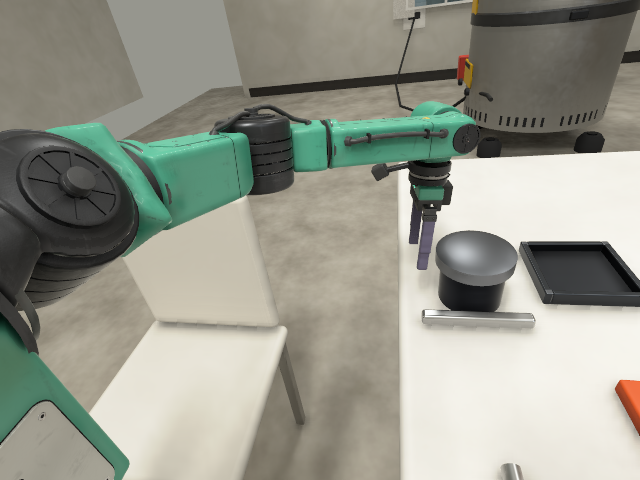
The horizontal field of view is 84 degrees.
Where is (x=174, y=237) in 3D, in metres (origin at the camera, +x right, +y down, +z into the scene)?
(-0.358, -0.006, 0.880)

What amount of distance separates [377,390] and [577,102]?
8.139ft

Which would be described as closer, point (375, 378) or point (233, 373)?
point (233, 373)

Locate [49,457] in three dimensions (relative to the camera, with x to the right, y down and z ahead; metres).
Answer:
(-0.135, 0.109, 0.179)

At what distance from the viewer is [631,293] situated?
0.598 m

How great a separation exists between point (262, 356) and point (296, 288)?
93.3cm

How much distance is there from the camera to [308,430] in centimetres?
125.7

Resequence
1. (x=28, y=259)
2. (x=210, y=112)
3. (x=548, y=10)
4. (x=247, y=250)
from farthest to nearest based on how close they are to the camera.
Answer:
1. (x=210, y=112)
2. (x=548, y=10)
3. (x=247, y=250)
4. (x=28, y=259)

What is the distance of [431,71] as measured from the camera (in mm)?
5257

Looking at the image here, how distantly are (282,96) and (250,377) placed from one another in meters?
5.487

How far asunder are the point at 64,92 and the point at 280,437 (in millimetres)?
6375

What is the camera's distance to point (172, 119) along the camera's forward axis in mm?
5326

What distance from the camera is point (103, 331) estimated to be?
1792mm

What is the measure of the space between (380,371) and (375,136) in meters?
1.173

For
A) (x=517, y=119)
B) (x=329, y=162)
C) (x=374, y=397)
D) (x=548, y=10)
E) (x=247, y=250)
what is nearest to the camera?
(x=329, y=162)

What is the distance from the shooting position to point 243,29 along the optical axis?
211.68 inches

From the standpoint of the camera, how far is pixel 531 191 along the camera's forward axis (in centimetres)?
95.4

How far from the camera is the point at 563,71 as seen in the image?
2394 mm

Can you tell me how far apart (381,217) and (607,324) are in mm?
1796

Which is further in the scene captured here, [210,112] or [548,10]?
[210,112]

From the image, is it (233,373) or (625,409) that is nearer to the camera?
(625,409)

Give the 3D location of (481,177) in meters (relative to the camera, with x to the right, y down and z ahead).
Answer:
(0.475, -0.184, 1.054)

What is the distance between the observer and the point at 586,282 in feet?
2.146
